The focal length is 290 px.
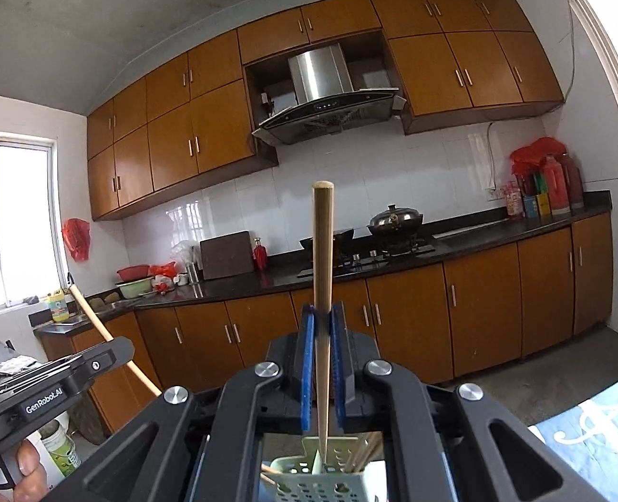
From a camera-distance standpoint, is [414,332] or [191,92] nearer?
[414,332]

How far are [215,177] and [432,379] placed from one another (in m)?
1.807

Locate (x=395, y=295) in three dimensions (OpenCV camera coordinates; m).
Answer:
(0.406, 0.213, 1.350)

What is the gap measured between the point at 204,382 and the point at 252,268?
0.851 metres

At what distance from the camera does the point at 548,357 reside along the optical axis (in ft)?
3.884

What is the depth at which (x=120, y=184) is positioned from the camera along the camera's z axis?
6.184 feet

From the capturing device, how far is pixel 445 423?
2.40 inches

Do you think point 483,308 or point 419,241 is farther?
point 419,241

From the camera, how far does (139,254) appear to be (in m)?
2.369

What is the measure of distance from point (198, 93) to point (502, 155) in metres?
2.103

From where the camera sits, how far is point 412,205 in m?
1.813

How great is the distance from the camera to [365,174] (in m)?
1.859

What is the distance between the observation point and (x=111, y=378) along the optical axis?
1.375 m

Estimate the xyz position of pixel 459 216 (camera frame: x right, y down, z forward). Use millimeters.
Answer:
(983, -218, 1745)

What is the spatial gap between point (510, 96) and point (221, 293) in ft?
6.695

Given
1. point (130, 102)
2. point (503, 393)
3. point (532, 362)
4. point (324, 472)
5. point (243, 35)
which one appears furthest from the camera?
point (130, 102)

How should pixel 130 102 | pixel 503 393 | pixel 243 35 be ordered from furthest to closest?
pixel 130 102, pixel 243 35, pixel 503 393

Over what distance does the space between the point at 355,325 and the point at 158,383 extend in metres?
1.479

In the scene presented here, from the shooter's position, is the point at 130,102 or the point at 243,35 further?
the point at 130,102

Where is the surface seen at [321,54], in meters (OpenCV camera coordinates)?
(0.061, -1.194, 1.509)

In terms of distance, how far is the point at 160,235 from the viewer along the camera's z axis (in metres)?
2.286

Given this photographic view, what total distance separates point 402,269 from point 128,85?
2.432 metres

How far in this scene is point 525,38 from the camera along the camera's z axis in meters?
1.135
